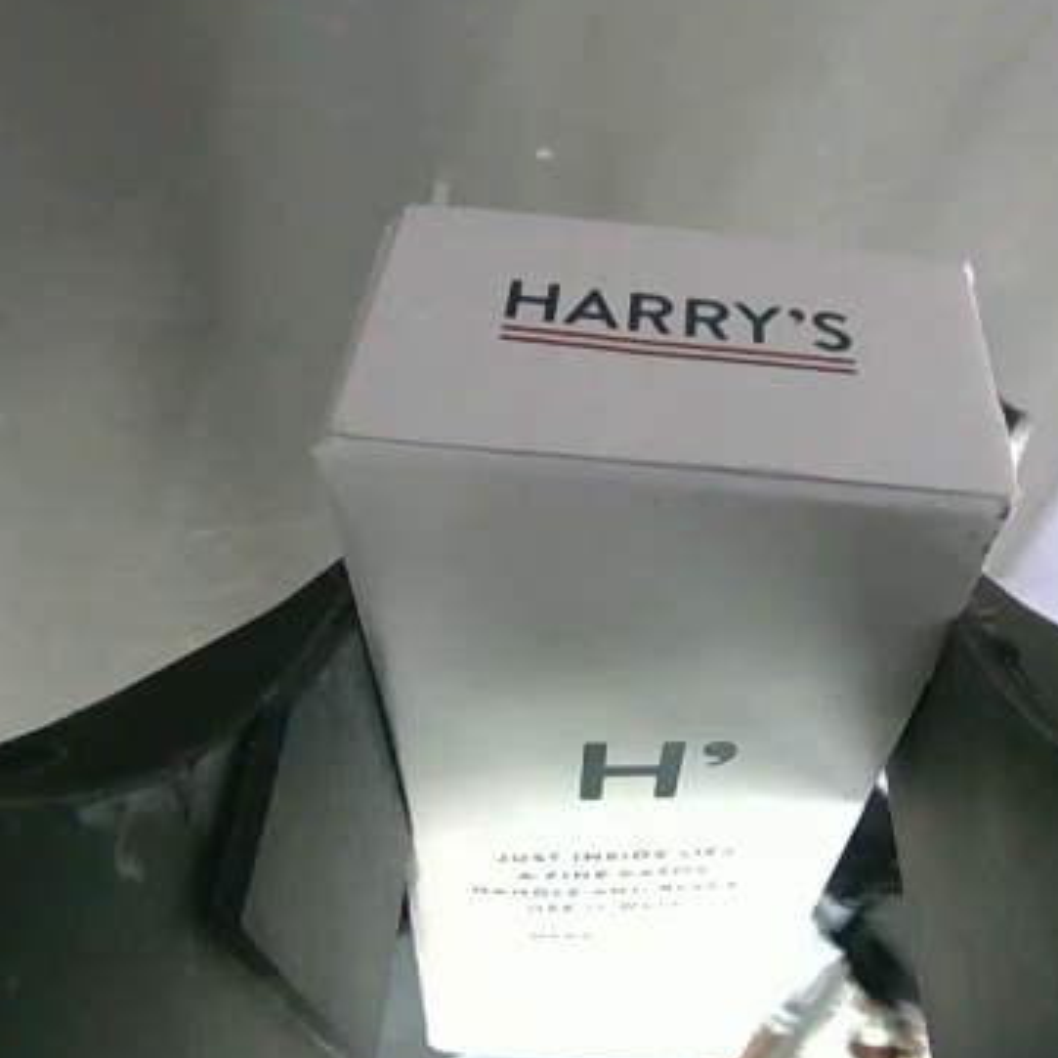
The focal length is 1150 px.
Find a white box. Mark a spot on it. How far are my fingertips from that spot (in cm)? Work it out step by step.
Where the fingertips would meet: at (652, 539), depth ~ 14.9 cm
White box: at (672, 490), depth ~ 8.8 cm
Forward = object depth - fingertip depth = 8.8 - 14.9 = -6.1 cm
Right of the fingertips ~ 0.1 cm
Down from the fingertips ~ -1.2 cm
Straight-line distance = sqrt(forward**2 + right**2 + down**2) = sqrt((-6.1)**2 + 0.1**2 + (-1.2)**2) = 6.2 cm
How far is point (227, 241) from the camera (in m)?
0.175
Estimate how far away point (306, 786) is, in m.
0.090
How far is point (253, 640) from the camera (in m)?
0.100
